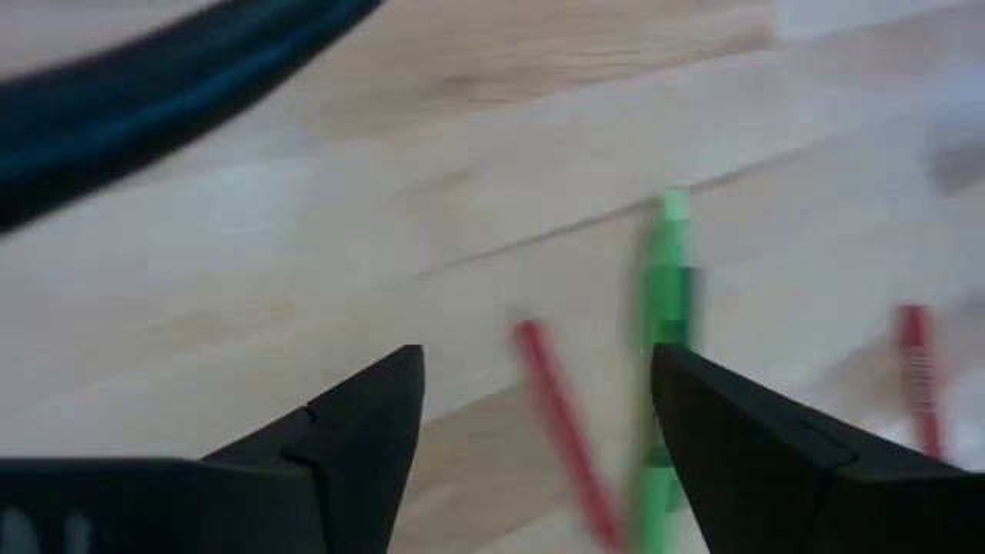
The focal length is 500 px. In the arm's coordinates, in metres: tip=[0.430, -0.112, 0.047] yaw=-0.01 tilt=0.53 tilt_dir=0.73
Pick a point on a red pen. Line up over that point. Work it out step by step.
Red pen: at (554, 416)
Where the gripper would land: (464, 342)
Error right in the image ≈ 0.031 m
Error up in the image ≈ -0.026 m
Image right, in the arm's axes = (cos(yaw), sin(yaw)) = (cos(-0.01), sin(-0.01)) = (1.000, -0.010)
Image up, in the arm's axes = (-sin(yaw), cos(yaw)) = (0.010, 1.000)
Move = error right * image right + error up * image up = 0.031 * (1.000, -0.010) + (-0.026) * (0.010, 1.000) = (0.031, -0.026) m
New position = tip + move = (0.430, -0.112) + (0.031, -0.026) = (0.461, -0.138) m
Length of the move = sqrt(0.031^2 + (-0.026)^2) = 0.040 m
Lined up to begin with (within 0.02 m)? 0.040 >= 0.02, so no
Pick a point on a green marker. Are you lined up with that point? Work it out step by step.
Green marker: at (667, 308)
Where the gripper would land: (464, 342)
Error right in the image ≈ 0.073 m
Error up in the image ≈ 0.010 m
Image right, in the arm's axes = (cos(yaw), sin(yaw)) = (cos(-0.01), sin(-0.01)) = (1.000, -0.010)
Image up, in the arm's axes = (-sin(yaw), cos(yaw)) = (0.010, 1.000)
Move = error right * image right + error up * image up = 0.073 * (1.000, -0.010) + 0.010 * (0.010, 1.000) = (0.073, 0.009) m
New position = tip + move = (0.430, -0.112) + (0.073, 0.009) = (0.503, -0.103) m
Length of the move = sqrt(0.073^2 + 0.009^2) = 0.074 m
Lined up (within 0.02 m)? 0.074 >= 0.02, so no
